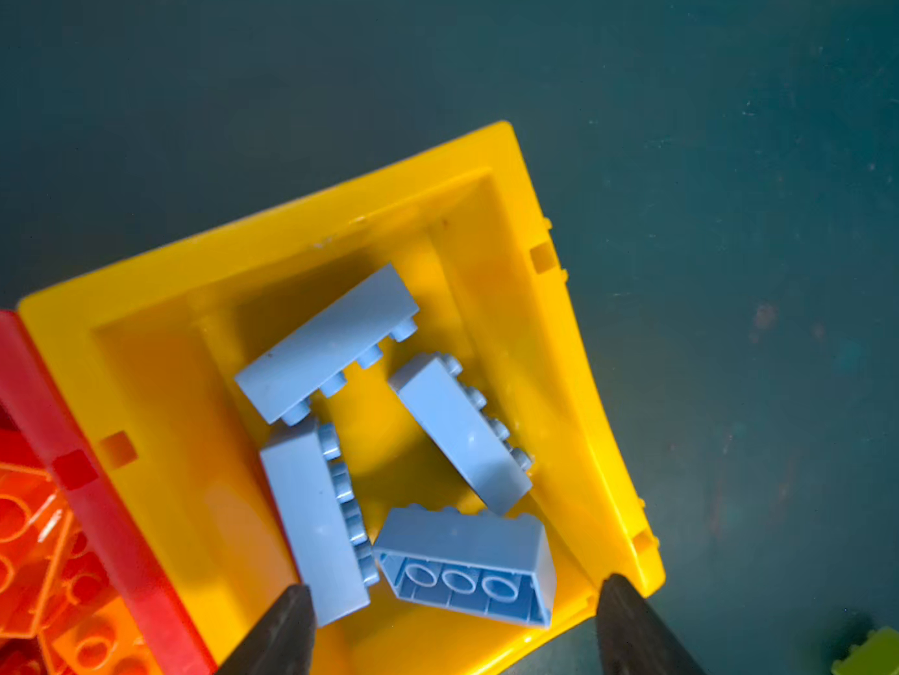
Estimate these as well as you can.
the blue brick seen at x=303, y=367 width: 0.02 meters
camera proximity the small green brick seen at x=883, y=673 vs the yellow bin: the yellow bin
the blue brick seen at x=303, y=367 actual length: 0.06 meters
